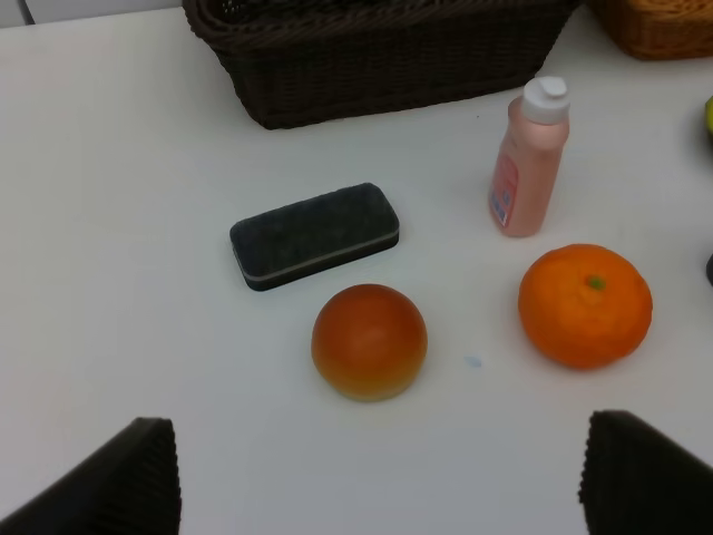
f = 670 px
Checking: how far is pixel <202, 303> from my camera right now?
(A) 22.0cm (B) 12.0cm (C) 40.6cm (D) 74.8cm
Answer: C
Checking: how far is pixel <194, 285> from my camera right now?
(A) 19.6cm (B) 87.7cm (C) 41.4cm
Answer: C
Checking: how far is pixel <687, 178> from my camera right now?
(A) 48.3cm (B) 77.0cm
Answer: A
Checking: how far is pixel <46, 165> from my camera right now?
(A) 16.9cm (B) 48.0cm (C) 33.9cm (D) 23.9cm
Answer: B
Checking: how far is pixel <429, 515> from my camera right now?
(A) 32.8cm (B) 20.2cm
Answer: A
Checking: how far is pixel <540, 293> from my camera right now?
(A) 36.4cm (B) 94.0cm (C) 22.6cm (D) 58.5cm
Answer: A
